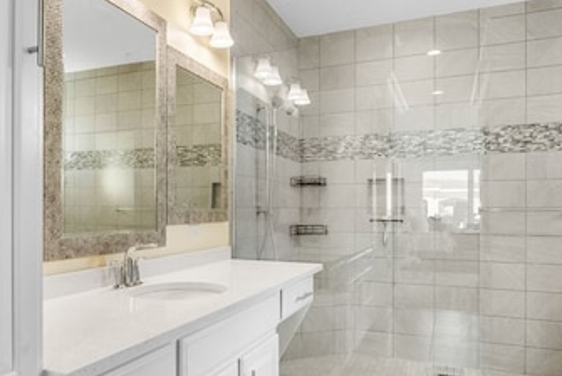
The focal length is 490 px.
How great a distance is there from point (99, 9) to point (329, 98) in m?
2.02

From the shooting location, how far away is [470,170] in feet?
9.95

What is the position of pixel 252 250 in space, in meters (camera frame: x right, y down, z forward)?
(-0.19, 0.39, 2.98)

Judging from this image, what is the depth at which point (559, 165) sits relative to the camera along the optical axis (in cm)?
364

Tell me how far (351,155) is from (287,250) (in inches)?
29.6

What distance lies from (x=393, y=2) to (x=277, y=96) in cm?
103

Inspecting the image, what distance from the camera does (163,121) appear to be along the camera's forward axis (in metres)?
2.14

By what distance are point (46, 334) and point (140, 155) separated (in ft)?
3.39

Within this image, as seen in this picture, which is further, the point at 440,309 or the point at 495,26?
the point at 495,26

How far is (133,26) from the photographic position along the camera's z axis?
1932mm

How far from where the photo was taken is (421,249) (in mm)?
3007

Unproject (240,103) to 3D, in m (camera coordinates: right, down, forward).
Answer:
(-0.26, -0.50, 2.95)

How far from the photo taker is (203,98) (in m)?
2.52

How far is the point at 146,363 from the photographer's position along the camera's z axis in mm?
1081

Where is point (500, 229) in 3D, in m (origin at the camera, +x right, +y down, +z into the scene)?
(1.52, 0.30, 3.72)

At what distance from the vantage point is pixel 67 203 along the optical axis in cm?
155

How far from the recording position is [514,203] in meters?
3.70

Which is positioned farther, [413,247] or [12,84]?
[413,247]

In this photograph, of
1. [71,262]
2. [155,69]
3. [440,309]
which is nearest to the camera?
[71,262]

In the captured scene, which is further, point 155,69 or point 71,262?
point 155,69

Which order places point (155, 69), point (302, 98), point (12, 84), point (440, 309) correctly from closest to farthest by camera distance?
point (12, 84) < point (155, 69) < point (440, 309) < point (302, 98)

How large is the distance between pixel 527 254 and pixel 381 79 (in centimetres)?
160

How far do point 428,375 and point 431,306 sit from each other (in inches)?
15.3
